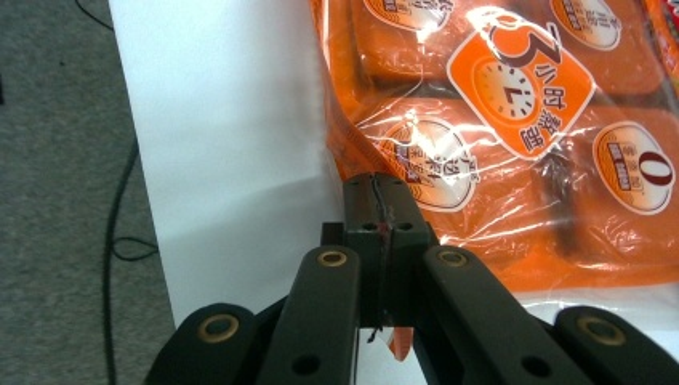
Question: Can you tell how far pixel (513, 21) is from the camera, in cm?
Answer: Depth: 13.2 centimeters.

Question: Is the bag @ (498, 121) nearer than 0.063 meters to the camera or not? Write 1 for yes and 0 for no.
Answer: 0

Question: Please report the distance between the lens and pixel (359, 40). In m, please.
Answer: Approximately 0.101 meters.

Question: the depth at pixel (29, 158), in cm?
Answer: Close to 81.1 centimeters.

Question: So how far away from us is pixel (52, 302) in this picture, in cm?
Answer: Its depth is about 76.4 centimeters.

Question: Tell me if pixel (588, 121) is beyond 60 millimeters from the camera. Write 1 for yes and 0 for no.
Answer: 1

